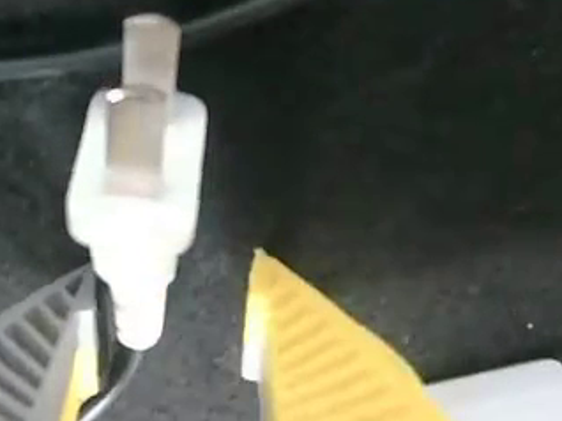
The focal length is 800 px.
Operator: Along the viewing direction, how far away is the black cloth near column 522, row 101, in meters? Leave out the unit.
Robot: 0.119
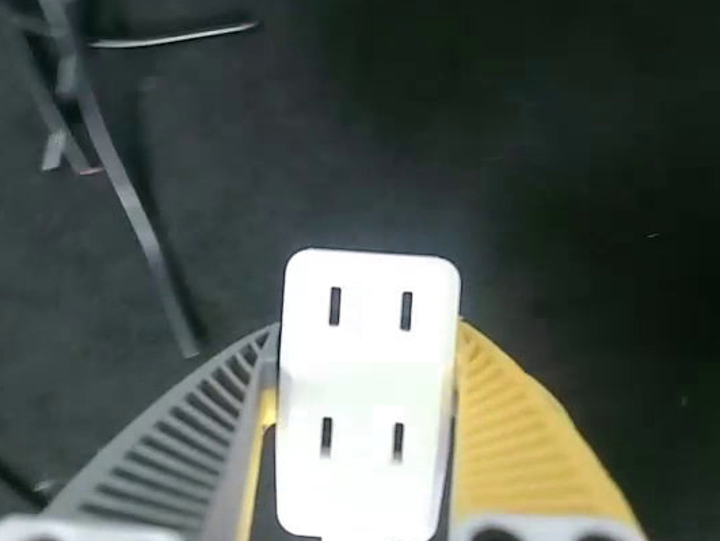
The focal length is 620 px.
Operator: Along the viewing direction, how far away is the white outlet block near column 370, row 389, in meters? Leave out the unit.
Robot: 0.117
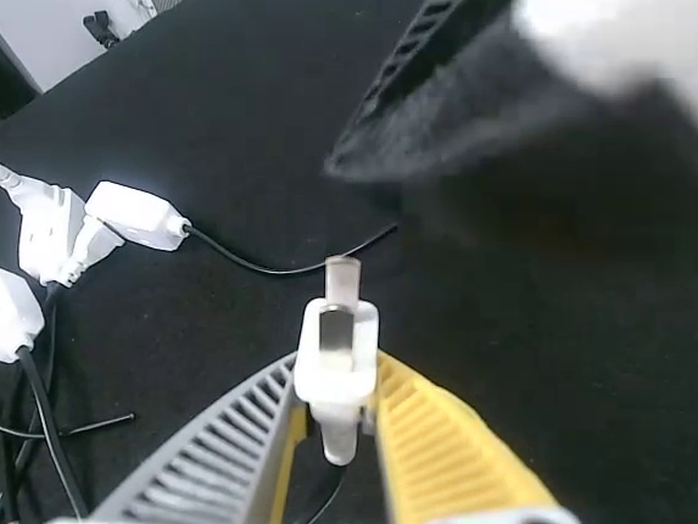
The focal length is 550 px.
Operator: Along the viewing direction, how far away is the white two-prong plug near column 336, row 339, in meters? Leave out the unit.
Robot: 0.114
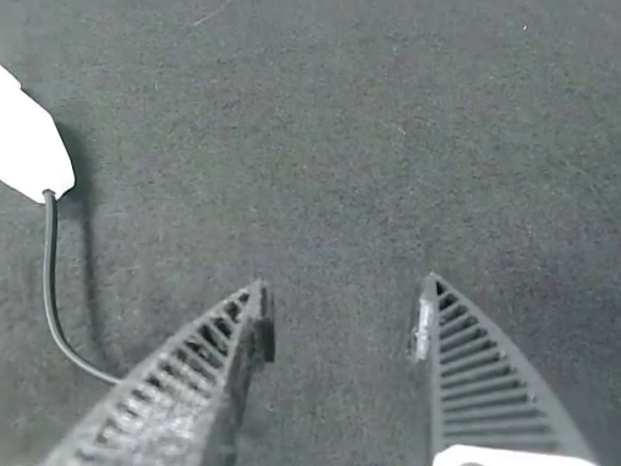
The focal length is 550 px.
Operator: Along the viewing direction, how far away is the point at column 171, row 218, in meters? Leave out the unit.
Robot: 0.233
